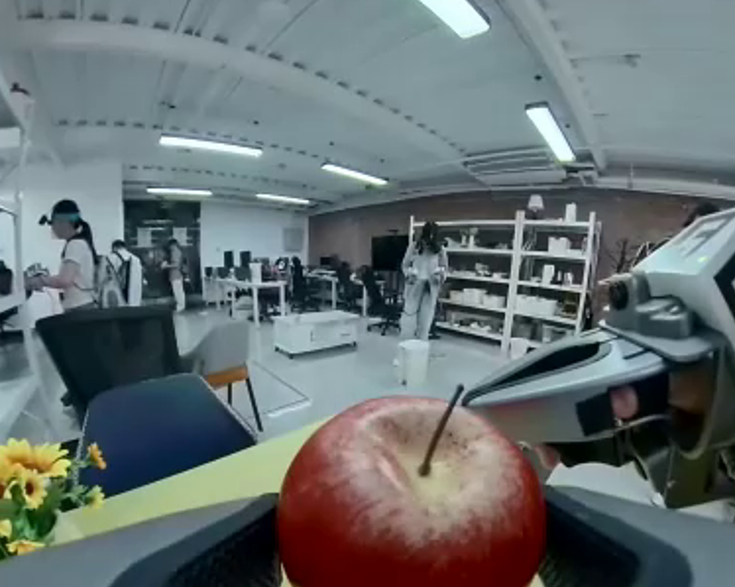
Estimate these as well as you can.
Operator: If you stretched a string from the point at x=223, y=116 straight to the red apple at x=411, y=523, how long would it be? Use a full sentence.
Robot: The point at x=223, y=116 and the red apple at x=411, y=523 sit about 455 cm from each other.
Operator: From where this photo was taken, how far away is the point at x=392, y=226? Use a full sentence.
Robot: The point at x=392, y=226 appears at a camera distance of 601 cm.
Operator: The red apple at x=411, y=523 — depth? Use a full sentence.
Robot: Seen from the camera, the red apple at x=411, y=523 lies at a depth of 5 cm.
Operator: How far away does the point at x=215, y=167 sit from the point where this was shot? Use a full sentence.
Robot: Relative to the camera, the point at x=215, y=167 sits at a depth of 541 cm.
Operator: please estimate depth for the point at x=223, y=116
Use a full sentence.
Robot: From where the picture was taken, the point at x=223, y=116 is about 349 cm away.
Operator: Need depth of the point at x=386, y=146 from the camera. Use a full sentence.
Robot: The depth of the point at x=386, y=146 is 440 cm.
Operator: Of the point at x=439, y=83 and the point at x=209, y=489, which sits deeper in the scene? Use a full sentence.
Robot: Of the two, the point at x=439, y=83 and the point at x=209, y=489, the farther is the point at x=439, y=83.
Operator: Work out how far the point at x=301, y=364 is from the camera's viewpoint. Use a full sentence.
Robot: The depth of the point at x=301, y=364 is 329 cm.
